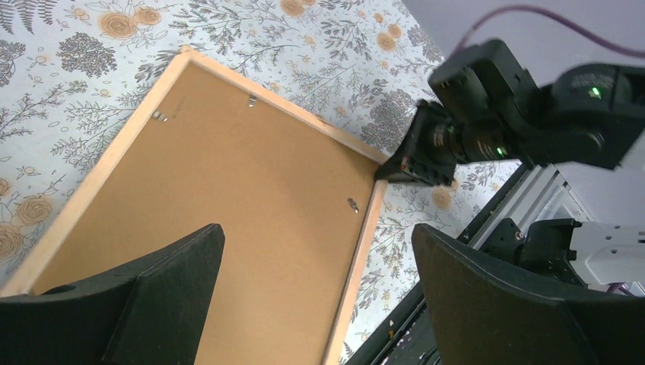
Camera-wise, the spot at (240, 147) or the spot at (587, 349), which is closer? -> the spot at (587, 349)
Camera-wise, the spot at (556, 161) or the spot at (277, 252), which is closer? -> the spot at (556, 161)
Camera-wise, the spot at (303, 238) or the spot at (484, 49), which is closer? -> the spot at (484, 49)
I'm checking: the spot at (99, 89) further than 500 mm from the camera? -> Nope.
Compute the norm of the vector from the spot at (484, 49) to the spot at (587, 349). -> Roughly 288 mm.
What is the distance between the spot at (240, 147) and the spot at (99, 89), measured point to point? -> About 178 mm.
